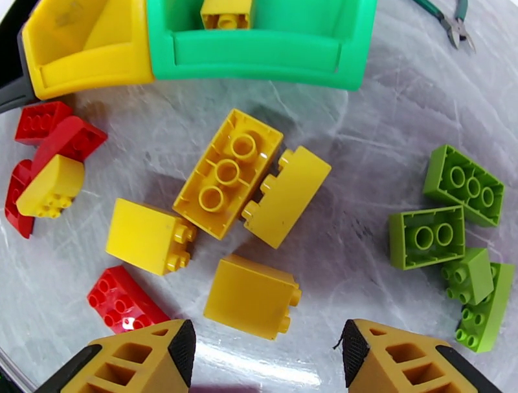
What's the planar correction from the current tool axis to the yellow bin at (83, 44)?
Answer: The in-plane displacement from the gripper axis to the yellow bin at (83, 44) amounts to 0.172 m to the left and 0.132 m up.
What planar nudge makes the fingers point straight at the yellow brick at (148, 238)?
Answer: Adjust 0.062 m to the left and 0.007 m up.
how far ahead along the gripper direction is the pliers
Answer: Roughly 0.155 m.
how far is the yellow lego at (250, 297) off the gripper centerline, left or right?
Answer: Something like 0.009 m to the left.
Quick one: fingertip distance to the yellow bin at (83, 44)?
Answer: About 0.272 m from the yellow bin.
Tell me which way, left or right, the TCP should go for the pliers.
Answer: Right!
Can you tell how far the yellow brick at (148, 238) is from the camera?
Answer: The depth is 0.130 m.
